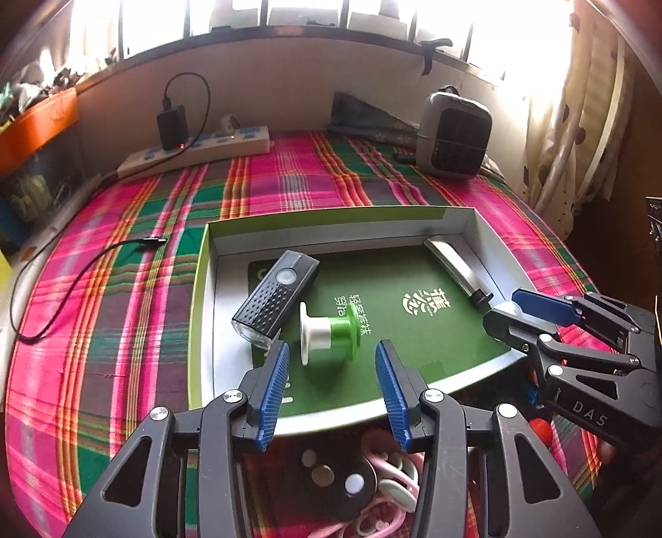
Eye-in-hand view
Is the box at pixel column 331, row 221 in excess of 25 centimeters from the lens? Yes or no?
No.
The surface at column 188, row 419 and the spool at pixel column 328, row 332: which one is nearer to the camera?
The surface at column 188, row 419.
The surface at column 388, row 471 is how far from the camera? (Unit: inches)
About 3.4 inches.
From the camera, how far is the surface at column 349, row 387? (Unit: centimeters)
About 13.7 centimeters.
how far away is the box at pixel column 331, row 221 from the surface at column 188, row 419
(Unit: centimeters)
About 16.4 centimeters.
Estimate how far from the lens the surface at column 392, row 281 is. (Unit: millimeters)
About 191 millimeters.
